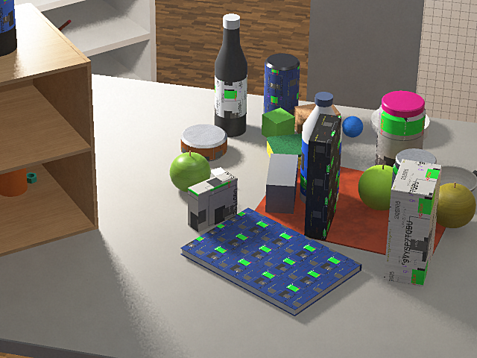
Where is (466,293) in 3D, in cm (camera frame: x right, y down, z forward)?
(35.9, 18.0, 222.2)

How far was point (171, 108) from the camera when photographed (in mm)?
2722

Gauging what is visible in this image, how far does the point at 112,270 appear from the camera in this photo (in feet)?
7.424

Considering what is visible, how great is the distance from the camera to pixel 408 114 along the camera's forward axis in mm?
2429

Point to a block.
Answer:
(282, 183)

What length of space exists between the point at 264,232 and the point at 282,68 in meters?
0.399

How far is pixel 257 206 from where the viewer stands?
242.3cm

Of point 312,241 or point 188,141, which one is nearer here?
point 312,241

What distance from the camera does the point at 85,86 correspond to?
2.231 metres

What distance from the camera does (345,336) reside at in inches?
83.65

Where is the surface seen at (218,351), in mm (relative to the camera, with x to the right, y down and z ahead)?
(-29, 256, 2090)

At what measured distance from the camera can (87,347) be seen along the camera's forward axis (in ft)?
6.874

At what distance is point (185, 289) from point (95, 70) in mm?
1706

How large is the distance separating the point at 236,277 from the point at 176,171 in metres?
0.282

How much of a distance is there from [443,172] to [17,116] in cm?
75.1

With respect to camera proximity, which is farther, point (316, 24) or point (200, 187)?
point (316, 24)

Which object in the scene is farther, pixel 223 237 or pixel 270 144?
pixel 270 144

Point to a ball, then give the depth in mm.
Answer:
[352,126], 2610 mm

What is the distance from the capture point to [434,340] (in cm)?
212.0
